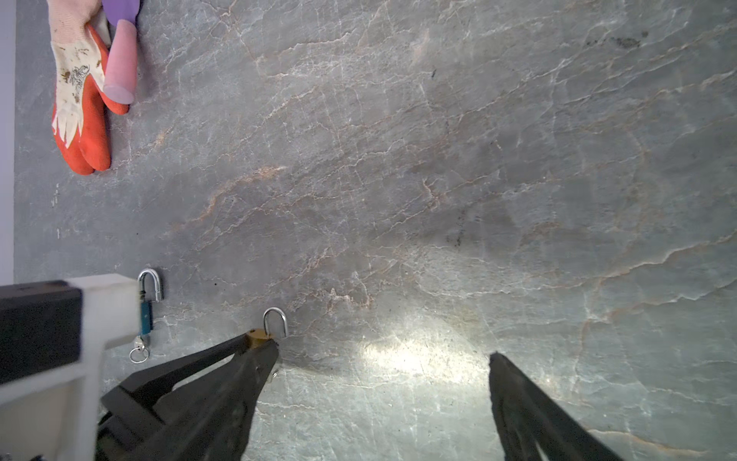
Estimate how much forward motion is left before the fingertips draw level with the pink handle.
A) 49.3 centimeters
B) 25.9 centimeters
B

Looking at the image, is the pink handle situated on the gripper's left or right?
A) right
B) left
B

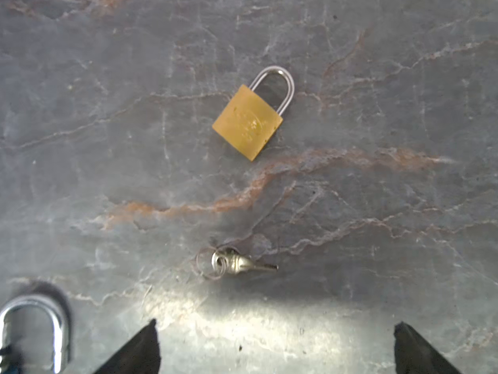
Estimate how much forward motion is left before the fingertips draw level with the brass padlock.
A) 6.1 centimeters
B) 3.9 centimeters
A

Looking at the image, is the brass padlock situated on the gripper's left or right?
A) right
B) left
B

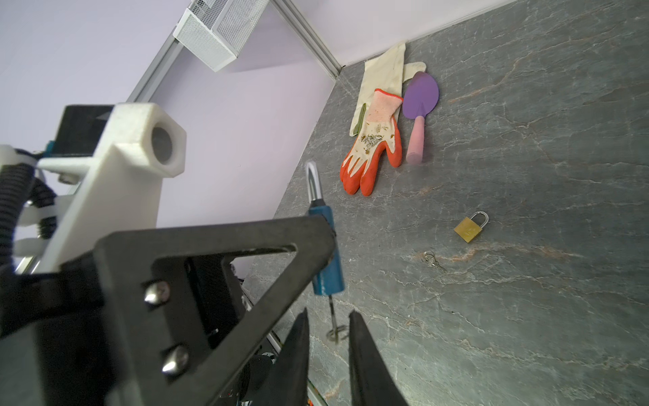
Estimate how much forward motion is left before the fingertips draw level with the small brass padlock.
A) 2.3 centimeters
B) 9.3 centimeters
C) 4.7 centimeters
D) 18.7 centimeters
D

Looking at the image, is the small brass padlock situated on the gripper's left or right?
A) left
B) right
B

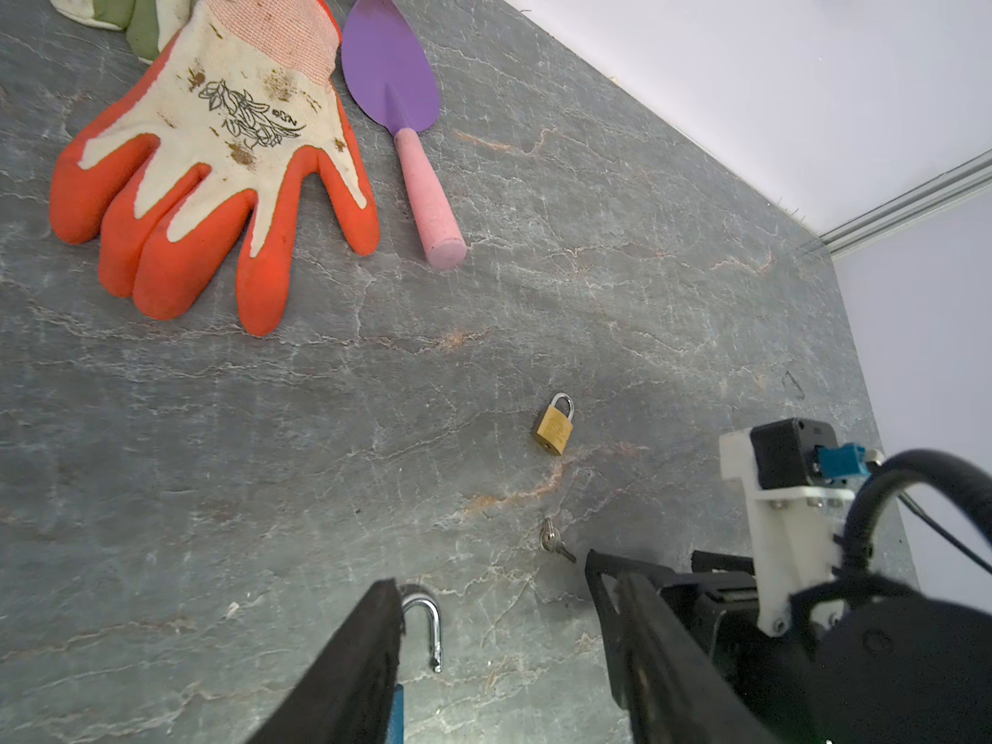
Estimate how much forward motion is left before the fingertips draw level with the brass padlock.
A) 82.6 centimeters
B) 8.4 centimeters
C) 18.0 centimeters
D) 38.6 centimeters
C

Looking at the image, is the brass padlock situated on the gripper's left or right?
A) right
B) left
A

